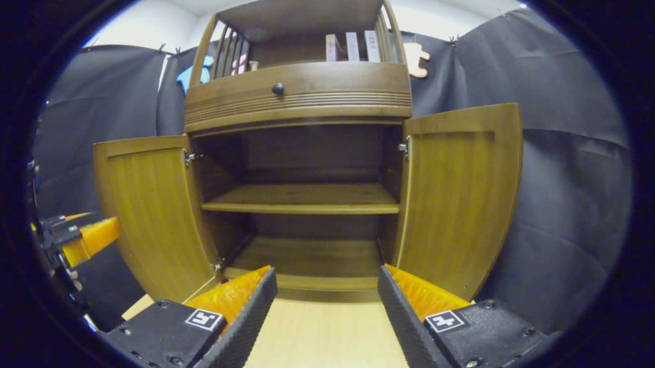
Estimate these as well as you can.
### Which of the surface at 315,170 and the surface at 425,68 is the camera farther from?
the surface at 425,68

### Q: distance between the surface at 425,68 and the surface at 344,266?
~1215 mm

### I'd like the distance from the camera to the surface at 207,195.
~529 mm

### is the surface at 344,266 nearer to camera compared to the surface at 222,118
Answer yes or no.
no

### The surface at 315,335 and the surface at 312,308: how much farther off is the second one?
~119 mm

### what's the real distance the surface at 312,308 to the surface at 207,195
~520 mm

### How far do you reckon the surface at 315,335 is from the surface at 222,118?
~698 mm

